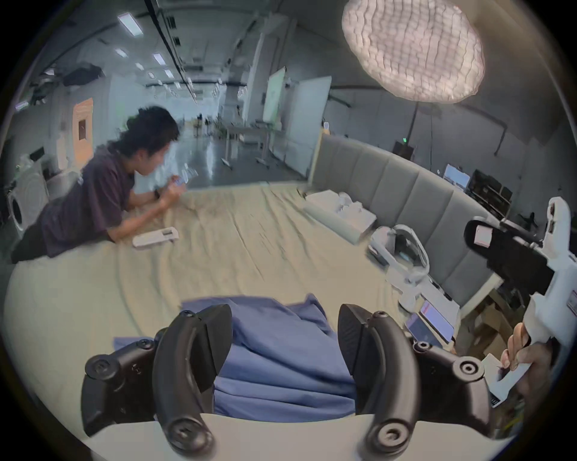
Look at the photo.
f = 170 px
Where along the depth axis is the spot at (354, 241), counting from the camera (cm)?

60.2 centimeters

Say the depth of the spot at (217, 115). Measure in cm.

479.5 centimeters

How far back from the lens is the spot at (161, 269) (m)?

0.347 meters

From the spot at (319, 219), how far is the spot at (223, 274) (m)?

0.435 meters

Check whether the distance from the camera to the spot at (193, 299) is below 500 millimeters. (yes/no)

yes

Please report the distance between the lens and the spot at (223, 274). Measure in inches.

15.3 inches

